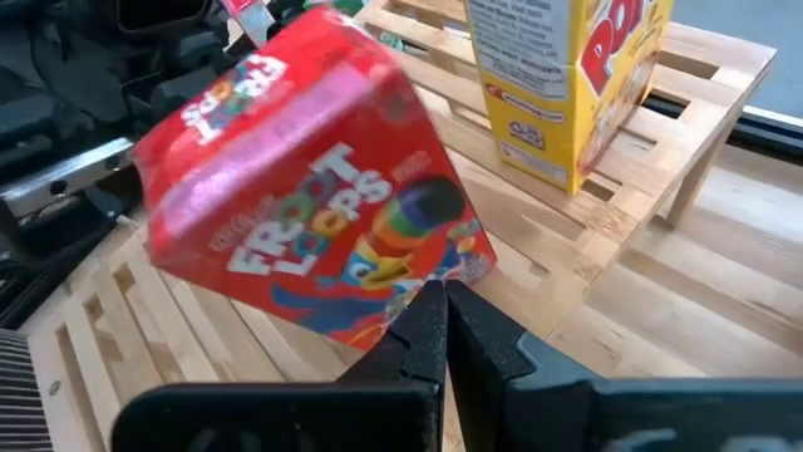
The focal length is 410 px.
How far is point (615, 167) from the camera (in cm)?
19.1
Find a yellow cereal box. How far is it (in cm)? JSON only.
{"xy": [567, 50], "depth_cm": 11.8}
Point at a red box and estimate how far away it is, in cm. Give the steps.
Pixel: (314, 215)
Endpoints: (183, 278), (429, 122)
Span in the image = √((429 - 183)² + (278 - 122)²) = 291 px
True span ≈ 6.9 cm
Distance from the camera = focal length × true span / span in the image = 410 × 6.9 / 291 = 9.7 cm
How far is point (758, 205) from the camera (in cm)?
31.4
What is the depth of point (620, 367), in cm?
29.9
